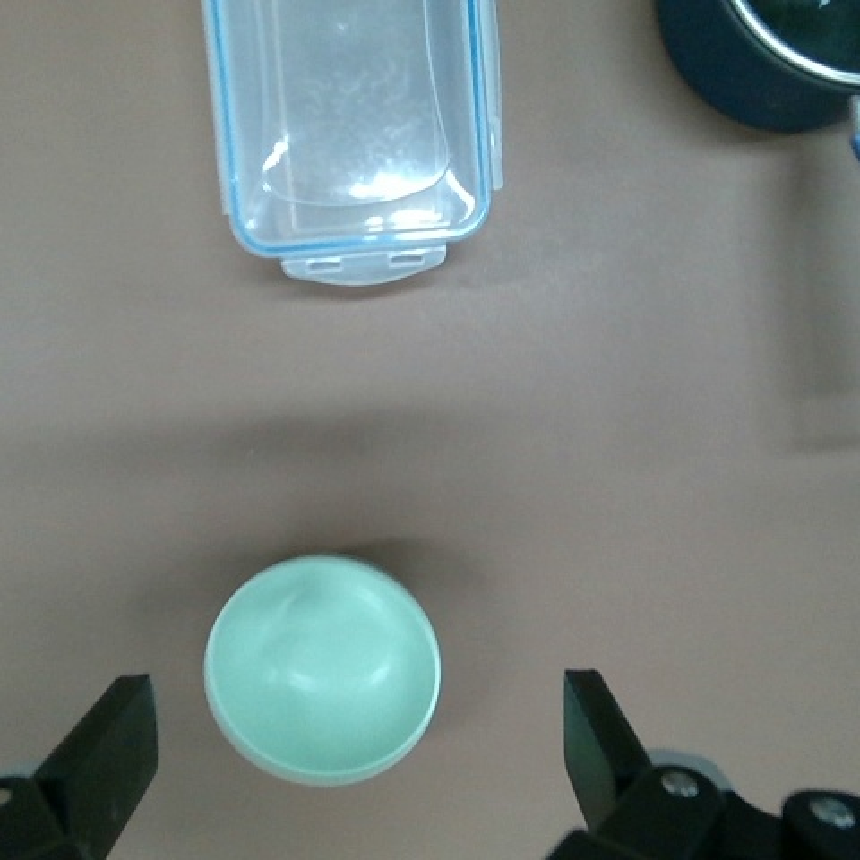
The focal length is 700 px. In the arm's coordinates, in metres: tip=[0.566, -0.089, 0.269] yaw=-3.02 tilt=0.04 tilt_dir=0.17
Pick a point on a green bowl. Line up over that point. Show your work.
Green bowl: at (323, 658)
Where the gripper would land: (402, 479)
Offset right in the image: about -0.051 m
Offset up in the image: about -0.112 m
Image right, in the arm's axes = (cos(yaw), sin(yaw)) = (cos(-3.02), sin(-3.02)) = (-0.993, -0.121)
Image up, in the arm's axes = (-sin(yaw), cos(yaw)) = (0.121, -0.993)
Move = offset right * image right + offset up * image up = -0.051 * (-0.993, -0.121) + (-0.112) * (0.121, -0.993) = (0.037, 0.117) m
Goal = tip + move = (0.566, -0.089) + (0.037, 0.117) = (0.603, 0.028) m
Length of the move = sqrt(0.037^2 + 0.117^2) = 0.123 m
Lined up before the move (within 0.02 m)? 0.123 >= 0.02, so no
